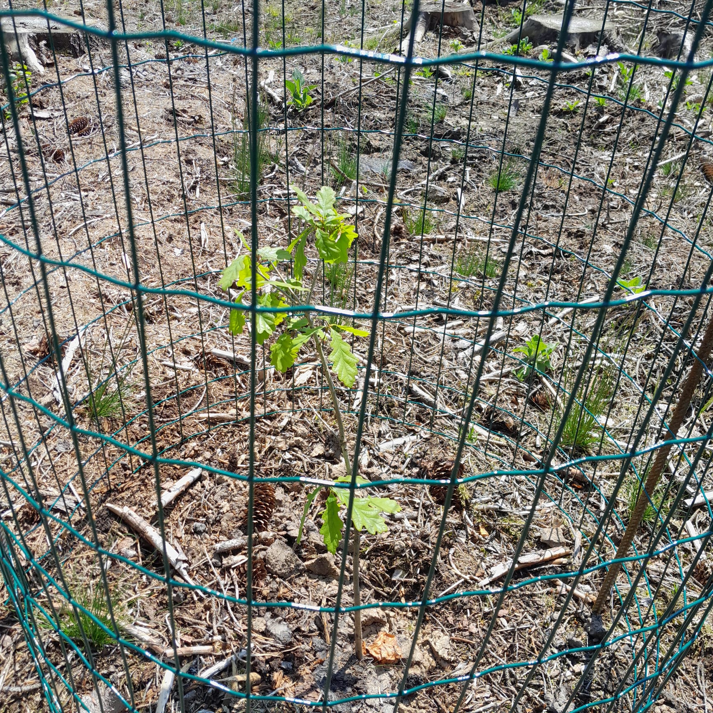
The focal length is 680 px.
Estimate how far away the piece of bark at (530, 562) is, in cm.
225.2
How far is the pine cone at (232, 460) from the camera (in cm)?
249.2
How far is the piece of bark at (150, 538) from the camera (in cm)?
217.8
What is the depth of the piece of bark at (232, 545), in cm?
218.6
